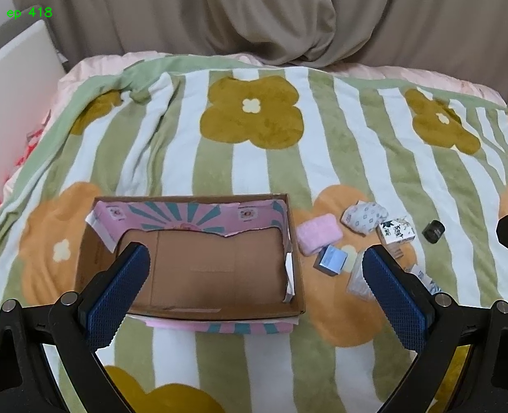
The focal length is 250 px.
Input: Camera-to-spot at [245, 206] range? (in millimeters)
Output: 369 mm
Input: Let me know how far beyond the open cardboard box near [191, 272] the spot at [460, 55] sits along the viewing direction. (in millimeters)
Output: 206 mm
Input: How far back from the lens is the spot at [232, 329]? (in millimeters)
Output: 347 mm
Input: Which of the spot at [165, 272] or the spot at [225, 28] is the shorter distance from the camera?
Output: the spot at [165, 272]
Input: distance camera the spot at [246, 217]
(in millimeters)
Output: 396 mm
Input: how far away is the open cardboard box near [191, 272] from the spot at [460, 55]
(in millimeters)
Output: 1163 mm
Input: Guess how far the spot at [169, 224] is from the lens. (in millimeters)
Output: 416 mm
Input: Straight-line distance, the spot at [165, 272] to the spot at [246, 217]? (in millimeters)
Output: 166 mm
